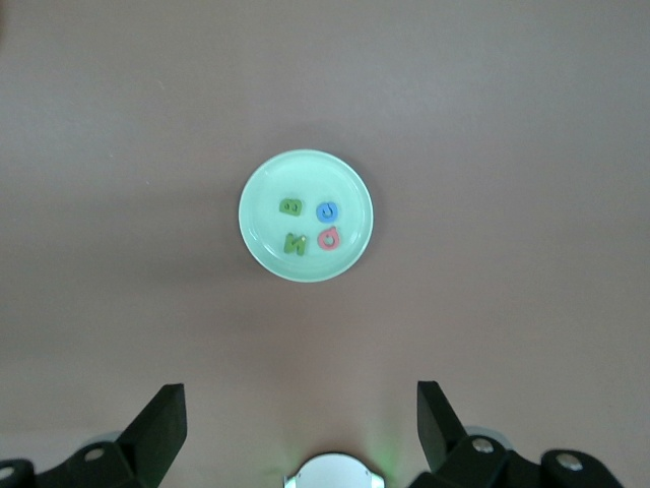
Pointing the TCP at the green plate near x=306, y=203 means moving it in the image up.
Counting only the direction the gripper points, the green plate is ahead of the jaw tips by 44.4 cm.
